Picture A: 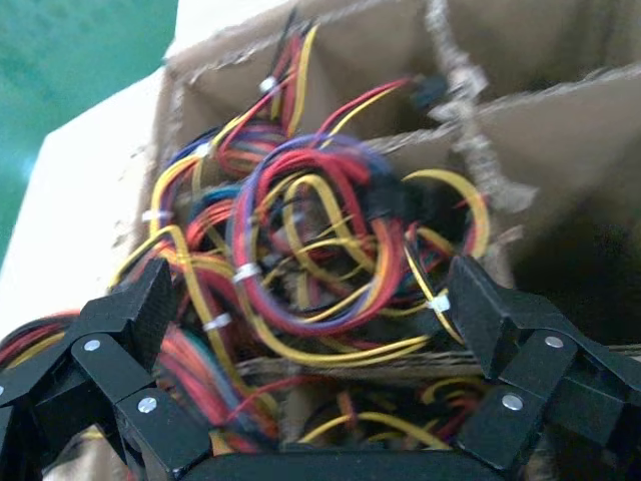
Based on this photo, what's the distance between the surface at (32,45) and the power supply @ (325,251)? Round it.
roughly 277 cm

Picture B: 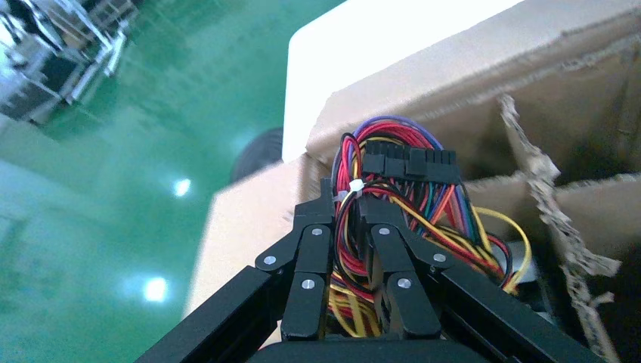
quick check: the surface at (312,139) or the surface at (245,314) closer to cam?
the surface at (245,314)

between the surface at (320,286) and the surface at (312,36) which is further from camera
the surface at (312,36)

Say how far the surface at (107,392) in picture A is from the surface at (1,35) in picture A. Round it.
roughly 316 cm

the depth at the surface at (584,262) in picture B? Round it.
roughly 16 cm

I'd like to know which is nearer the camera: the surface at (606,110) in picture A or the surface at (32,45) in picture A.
the surface at (606,110) in picture A

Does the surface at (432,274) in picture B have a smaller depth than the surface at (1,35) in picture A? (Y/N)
Y

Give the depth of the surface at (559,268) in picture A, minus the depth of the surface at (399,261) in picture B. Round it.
22 cm

